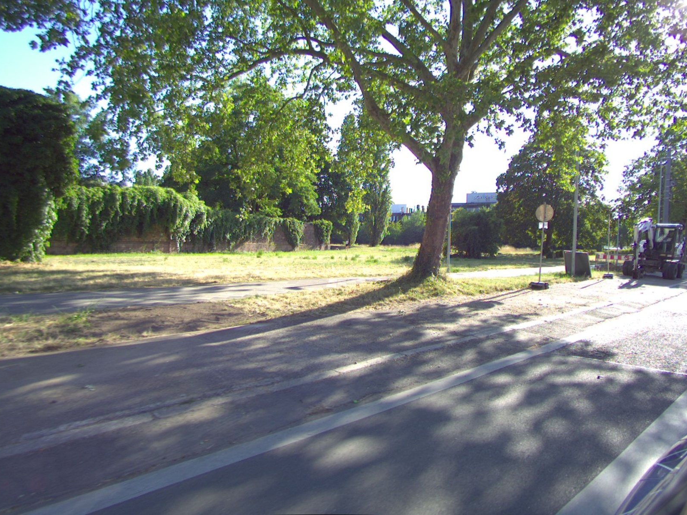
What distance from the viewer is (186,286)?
11.1 meters

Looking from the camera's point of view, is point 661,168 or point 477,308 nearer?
point 477,308

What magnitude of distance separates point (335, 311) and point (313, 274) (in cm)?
657

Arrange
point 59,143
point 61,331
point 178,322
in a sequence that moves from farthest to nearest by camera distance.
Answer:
point 59,143 → point 178,322 → point 61,331

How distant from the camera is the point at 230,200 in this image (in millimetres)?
43672

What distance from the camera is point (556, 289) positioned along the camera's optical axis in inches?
590

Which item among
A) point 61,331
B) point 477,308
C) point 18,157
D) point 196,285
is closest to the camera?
point 61,331

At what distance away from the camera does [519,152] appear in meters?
52.2

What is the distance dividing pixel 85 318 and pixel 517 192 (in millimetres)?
53044

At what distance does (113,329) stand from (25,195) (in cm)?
980

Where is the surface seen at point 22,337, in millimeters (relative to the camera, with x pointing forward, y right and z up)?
(5648, -4392, -1051)

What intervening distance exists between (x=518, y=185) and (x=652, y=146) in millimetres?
13344

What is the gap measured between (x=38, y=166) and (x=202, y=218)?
69.2ft

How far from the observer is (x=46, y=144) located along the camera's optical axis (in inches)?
512

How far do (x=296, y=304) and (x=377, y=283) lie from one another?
3570mm

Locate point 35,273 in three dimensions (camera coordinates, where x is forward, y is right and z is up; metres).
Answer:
(11.53, -8.60, -0.44)

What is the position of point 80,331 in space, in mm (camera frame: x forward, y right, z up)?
(6079, -3843, -1036)

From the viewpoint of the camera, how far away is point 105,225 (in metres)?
26.6

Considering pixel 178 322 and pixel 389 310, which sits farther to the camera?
pixel 389 310

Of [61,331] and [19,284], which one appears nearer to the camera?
[61,331]

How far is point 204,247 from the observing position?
35637 millimetres

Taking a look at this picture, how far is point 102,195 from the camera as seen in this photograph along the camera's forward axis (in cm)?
2669

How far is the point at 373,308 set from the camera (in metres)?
9.51
